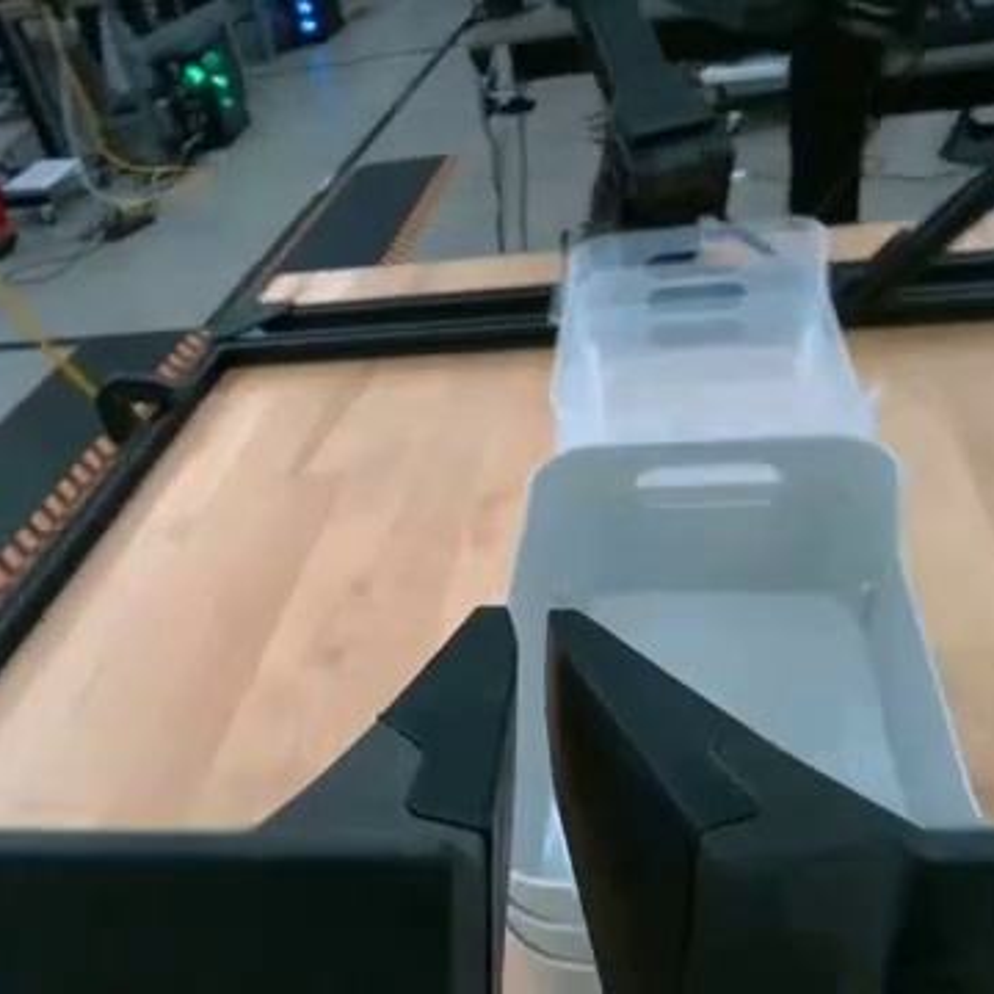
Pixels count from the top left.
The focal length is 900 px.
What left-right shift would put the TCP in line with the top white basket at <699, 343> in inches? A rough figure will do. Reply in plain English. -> Relative to the jaws, the side-to-side position of the top white basket at <699, 343> is 5 inches to the right.
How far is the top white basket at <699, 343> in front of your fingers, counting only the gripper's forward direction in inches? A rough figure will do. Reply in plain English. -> Ignoring sideways offset, the top white basket at <699, 343> is ahead of the fingertips along the tool axis by 16 inches.
